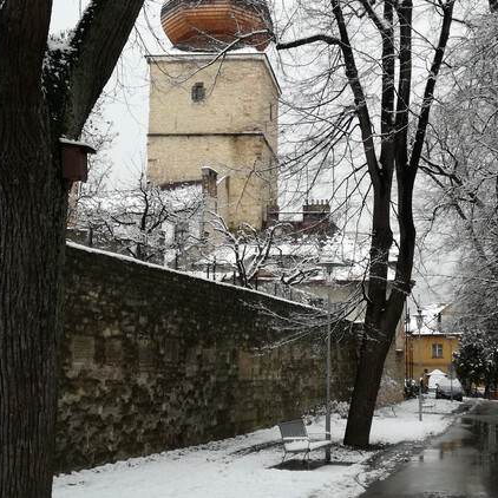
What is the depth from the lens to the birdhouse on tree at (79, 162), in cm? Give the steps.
Edge pixels: (75, 141), (75, 182)
True size across the view ~ 28.0 cm
Apparent size = 182 - 141 = 41 px
Focal length ~ 770 px
Depth = focal length * true size / apparent size = 770 * 28.0 / 41 = 525.9 cm
